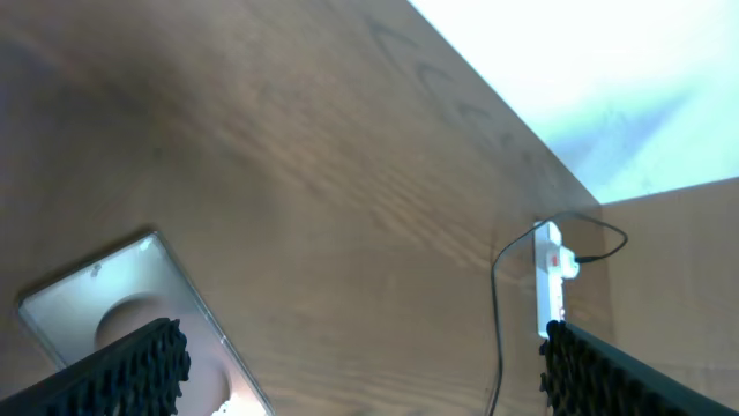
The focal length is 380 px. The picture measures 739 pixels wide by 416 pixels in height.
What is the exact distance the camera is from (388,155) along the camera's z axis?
45.0 centimetres

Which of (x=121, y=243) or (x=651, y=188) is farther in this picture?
(x=651, y=188)

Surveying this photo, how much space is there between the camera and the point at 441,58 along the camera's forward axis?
59.1cm

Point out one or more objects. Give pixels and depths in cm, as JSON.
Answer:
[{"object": "phone", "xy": [110, 294], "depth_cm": 22.7}]

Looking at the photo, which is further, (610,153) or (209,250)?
(610,153)

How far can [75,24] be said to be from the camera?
0.806ft

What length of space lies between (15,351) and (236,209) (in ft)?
0.496

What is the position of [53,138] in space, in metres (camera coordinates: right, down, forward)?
(-0.195, -0.043, 0.226)

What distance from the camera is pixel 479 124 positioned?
0.638m

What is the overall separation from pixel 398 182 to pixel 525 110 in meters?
0.447

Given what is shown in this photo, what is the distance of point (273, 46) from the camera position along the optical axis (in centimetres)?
35.9

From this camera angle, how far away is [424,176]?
495 mm

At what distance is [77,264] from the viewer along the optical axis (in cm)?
22.3

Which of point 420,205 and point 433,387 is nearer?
point 433,387

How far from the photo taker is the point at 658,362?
87.2 centimetres

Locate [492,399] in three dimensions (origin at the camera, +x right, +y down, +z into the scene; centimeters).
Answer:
(16.2, 25.7, 50.3)

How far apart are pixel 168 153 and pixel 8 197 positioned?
91mm

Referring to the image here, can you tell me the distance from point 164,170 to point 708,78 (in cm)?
84.1
